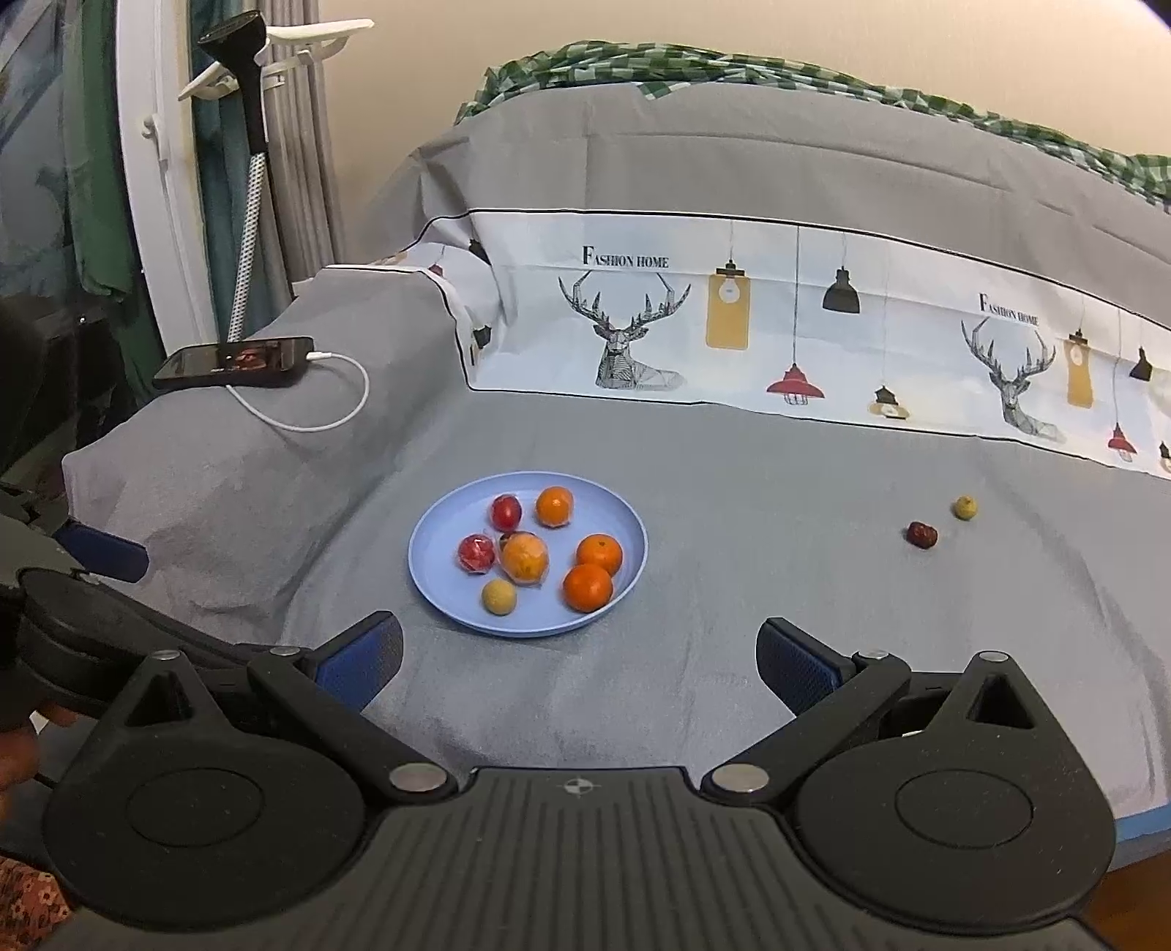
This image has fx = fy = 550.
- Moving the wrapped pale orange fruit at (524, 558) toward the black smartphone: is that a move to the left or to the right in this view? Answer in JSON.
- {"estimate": "left"}
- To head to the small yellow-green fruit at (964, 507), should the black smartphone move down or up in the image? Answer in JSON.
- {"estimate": "down"}
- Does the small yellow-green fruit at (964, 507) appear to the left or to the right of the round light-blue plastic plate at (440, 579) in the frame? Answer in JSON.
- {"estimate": "right"}
